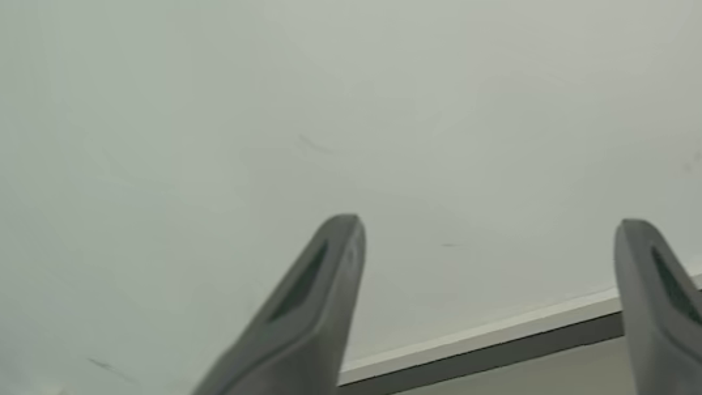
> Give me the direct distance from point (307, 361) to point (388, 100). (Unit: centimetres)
Best guess: 56.0 cm.
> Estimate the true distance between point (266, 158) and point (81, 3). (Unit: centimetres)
Around 22.1 cm, point to point.
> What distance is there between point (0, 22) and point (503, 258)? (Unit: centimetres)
They're about 56.2 cm apart.
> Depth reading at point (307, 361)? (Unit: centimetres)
8.7 cm from the camera.
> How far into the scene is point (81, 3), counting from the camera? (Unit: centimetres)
It's roughly 66.8 cm from the lens.
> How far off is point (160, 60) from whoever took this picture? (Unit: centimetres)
Its depth is about 67.9 cm.
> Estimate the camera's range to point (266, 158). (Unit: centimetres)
It's roughly 71.3 cm from the lens.
